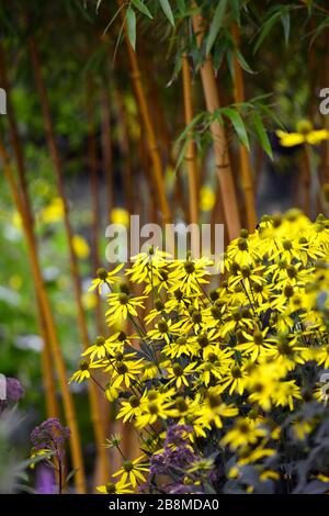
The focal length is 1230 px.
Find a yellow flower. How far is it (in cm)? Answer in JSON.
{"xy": [244, 434], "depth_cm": 215.9}
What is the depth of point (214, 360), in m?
2.42
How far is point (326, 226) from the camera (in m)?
2.62
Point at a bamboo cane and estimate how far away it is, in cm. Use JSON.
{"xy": [71, 251], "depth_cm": 427.9}
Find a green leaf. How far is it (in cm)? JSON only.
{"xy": [262, 134], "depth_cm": 297.3}
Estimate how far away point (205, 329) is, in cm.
254.1
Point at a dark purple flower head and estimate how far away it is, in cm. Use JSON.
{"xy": [173, 452], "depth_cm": 232.6}
